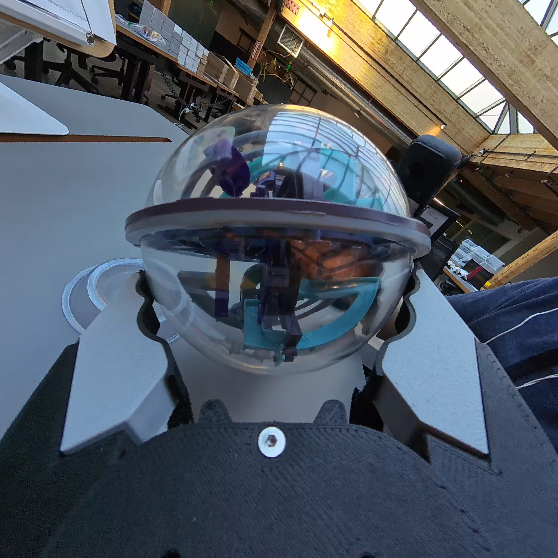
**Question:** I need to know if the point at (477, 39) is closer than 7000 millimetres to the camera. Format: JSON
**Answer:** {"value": true}

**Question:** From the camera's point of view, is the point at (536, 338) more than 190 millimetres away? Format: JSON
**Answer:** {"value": true}

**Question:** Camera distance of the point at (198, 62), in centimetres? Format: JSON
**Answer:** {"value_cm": 281.5}

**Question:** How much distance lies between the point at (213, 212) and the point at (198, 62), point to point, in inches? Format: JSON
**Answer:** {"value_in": 153.0}

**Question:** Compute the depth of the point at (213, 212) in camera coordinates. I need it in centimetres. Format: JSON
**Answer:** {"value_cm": 7.4}

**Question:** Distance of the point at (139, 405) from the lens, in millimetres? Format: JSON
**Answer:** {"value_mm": 61}

